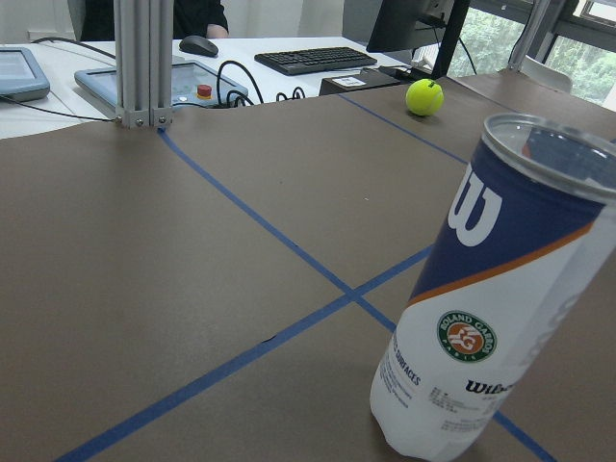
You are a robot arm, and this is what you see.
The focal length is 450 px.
Report the depth value at point (340, 264).
Answer: Looks like 44.4 centimeters.
Does point (67, 221) fall at a range of less than 20 centimeters from the camera?
Answer: Nope
Guess how far point (489, 104) is from the lens.
Answer: Its depth is about 101.3 centimeters.
depth of point (286, 27)
Answer: Estimated at 236.5 centimeters.
I'm trying to tell which is farther from the camera, point (610, 113) or point (221, 334).
Answer: Looks like point (610, 113).
